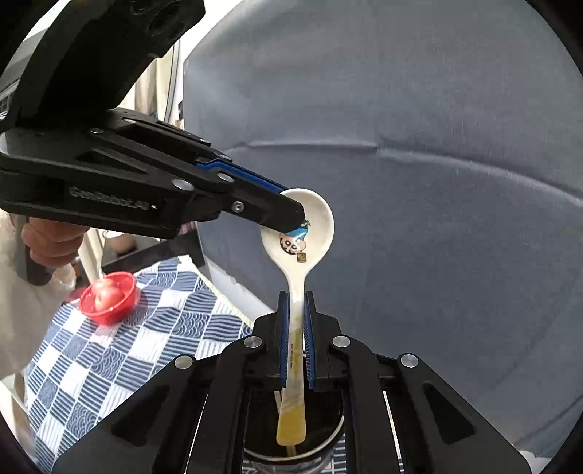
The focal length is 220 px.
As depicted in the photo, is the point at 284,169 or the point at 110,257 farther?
the point at 110,257

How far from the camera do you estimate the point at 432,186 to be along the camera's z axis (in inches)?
5.64

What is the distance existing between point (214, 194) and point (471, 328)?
0.725ft

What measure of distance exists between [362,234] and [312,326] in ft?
0.474

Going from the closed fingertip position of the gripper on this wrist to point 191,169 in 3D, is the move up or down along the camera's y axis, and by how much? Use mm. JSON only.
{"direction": "up", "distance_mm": 62}

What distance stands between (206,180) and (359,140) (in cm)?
15.5

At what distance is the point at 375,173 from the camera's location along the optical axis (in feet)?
0.587

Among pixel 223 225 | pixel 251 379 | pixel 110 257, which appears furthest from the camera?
pixel 110 257

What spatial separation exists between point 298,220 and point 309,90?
175mm

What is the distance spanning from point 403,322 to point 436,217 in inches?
4.57

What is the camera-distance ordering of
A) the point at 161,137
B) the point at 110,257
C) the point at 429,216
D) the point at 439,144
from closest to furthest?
the point at 161,137 < the point at 439,144 < the point at 429,216 < the point at 110,257

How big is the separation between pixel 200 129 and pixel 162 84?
88.5 cm

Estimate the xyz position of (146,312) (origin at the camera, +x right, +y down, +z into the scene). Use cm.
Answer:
(-33.1, 16.0, 42.0)

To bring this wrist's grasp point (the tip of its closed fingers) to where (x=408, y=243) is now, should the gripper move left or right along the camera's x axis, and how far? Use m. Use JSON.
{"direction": "right", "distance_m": 0.100}

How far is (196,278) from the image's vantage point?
1.777 ft

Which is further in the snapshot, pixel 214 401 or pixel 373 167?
pixel 373 167

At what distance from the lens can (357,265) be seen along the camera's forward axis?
0.750 feet

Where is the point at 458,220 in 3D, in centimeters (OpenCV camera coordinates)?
(12.6, -1.7, 13.4)

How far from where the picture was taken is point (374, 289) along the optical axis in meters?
0.221

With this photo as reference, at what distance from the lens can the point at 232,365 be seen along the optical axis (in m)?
0.063

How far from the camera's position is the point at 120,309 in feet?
1.204

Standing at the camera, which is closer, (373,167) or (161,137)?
(161,137)

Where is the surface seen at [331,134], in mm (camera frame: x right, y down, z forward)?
(40, -106, 200)

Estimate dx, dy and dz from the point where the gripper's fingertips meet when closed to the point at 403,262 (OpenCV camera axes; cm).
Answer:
(10.1, -1.9, 5.5)

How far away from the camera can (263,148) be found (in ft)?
0.939

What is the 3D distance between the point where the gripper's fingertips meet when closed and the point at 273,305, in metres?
0.307

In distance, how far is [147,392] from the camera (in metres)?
0.046
